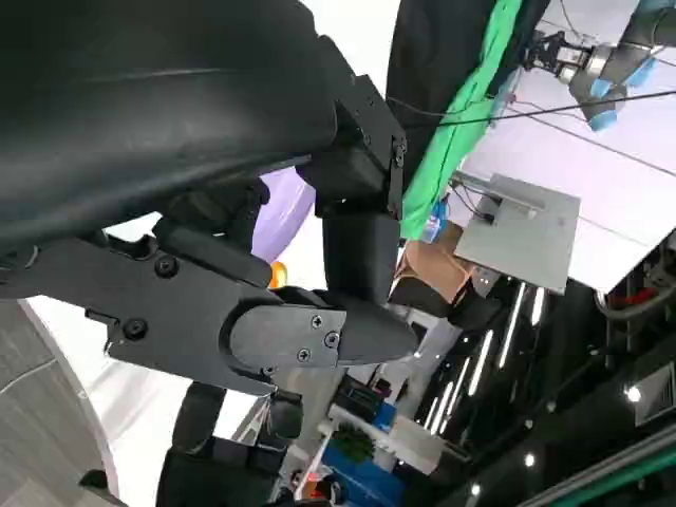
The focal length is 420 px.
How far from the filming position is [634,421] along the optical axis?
10.404 ft

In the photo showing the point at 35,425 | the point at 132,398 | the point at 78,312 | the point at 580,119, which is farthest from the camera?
the point at 580,119

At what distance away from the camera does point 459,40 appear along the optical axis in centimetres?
70.3

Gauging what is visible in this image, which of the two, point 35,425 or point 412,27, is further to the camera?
point 35,425

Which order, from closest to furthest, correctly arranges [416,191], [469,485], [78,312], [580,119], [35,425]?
[78,312] → [416,191] → [35,425] → [580,119] → [469,485]

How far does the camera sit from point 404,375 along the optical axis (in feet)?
19.845

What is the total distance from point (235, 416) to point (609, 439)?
377.0 cm

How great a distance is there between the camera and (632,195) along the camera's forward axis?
1.955m

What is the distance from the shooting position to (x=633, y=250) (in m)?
2.066

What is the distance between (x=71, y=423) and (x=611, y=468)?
3.246 meters

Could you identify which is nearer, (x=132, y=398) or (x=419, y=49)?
(x=132, y=398)

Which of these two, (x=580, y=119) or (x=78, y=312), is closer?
(x=78, y=312)

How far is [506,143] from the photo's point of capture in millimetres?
2116

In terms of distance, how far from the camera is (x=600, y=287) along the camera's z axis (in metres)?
2.238

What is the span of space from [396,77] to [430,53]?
7.7cm

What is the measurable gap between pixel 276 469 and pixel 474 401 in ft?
18.909

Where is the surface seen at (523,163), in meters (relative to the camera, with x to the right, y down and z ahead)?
(0.922, -0.473, 2.124)

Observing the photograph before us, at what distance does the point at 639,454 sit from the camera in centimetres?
267.2

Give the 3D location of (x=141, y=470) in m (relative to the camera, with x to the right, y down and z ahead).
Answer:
(-0.203, 0.217, 0.412)

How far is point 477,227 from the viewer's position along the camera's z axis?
1.435 meters

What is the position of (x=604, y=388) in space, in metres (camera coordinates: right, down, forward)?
(2.238, 1.147, 3.526)

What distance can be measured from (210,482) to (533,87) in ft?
6.963

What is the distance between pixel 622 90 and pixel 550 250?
0.506 m
